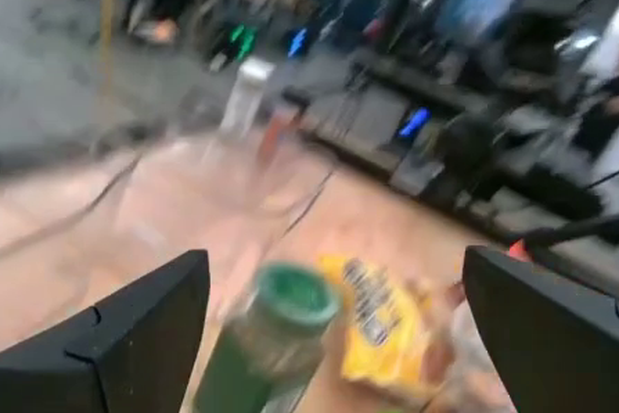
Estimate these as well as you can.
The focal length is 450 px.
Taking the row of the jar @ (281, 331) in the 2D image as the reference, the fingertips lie above it.
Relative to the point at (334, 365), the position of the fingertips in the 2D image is higher.
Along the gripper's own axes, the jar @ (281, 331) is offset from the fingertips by 15 millimeters left, 78 millimeters down and 73 millimeters forward.
